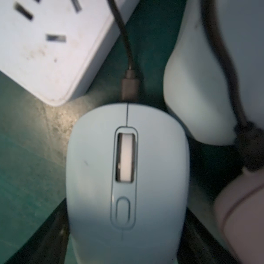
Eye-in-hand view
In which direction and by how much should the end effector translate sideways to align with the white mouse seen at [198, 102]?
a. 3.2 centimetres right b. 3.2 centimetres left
a
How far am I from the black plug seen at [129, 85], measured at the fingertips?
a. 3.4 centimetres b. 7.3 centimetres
b
